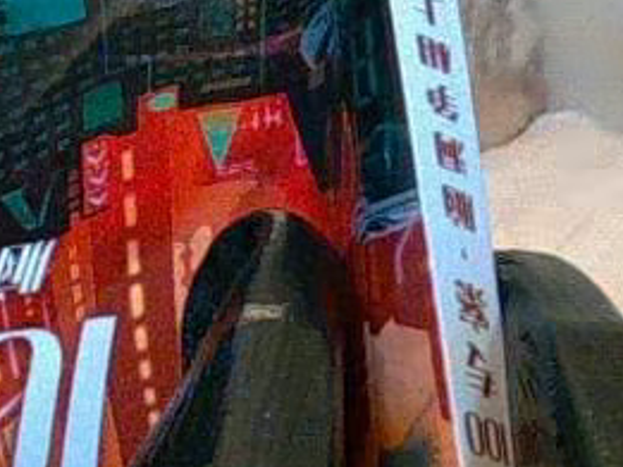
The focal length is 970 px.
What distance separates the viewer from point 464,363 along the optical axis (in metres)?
0.07

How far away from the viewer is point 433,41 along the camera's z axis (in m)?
0.08

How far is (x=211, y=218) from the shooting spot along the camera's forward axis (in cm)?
11.9

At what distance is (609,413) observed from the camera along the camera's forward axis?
0.07 metres

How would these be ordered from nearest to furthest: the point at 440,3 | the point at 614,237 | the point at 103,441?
the point at 440,3 → the point at 103,441 → the point at 614,237

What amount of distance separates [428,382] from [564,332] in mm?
11

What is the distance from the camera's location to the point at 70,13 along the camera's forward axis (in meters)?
0.14

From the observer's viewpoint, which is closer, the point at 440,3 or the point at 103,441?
the point at 440,3

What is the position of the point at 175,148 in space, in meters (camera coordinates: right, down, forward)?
(-0.018, -0.011, 0.125)

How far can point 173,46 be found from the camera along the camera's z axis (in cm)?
13.0

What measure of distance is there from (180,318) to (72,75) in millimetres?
40

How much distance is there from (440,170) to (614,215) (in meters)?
0.94

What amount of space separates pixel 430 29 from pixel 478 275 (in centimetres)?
2.0

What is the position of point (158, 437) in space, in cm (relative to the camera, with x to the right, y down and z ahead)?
(-1.1, 1.4, 6.9)

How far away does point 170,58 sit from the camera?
130 mm

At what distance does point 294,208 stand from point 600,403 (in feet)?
0.17

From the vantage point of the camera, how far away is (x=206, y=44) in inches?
5.06

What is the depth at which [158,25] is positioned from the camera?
0.431 feet

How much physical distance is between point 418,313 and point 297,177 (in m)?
0.04

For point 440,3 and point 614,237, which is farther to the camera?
point 614,237

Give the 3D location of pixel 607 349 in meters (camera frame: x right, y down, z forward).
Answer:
(0.022, 0.009, 0.073)

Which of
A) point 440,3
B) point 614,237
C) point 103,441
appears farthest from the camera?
point 614,237

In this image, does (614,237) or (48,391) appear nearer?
(48,391)
